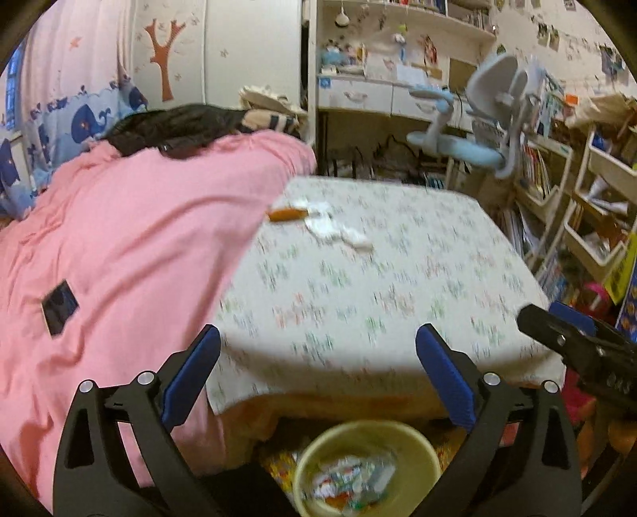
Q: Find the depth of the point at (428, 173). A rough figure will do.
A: Depth: 155 cm.
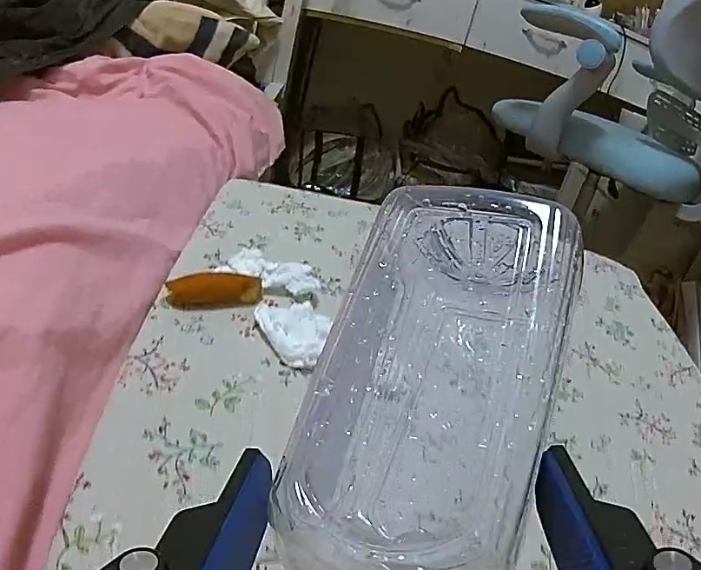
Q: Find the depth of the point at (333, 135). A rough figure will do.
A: Depth: 162 cm.
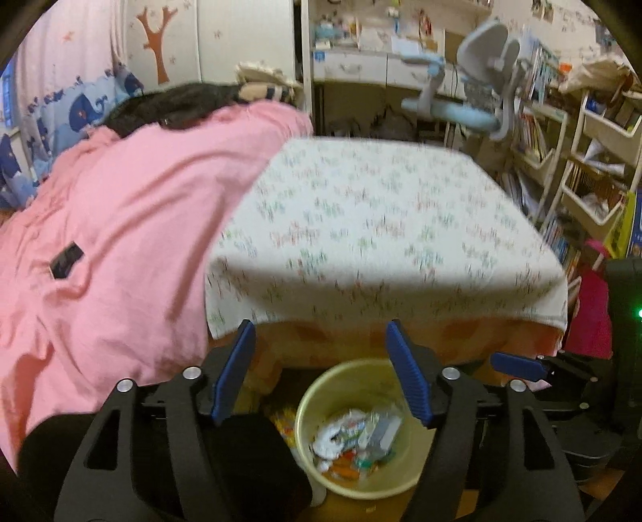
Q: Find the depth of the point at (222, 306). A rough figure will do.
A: Depth: 27 cm.
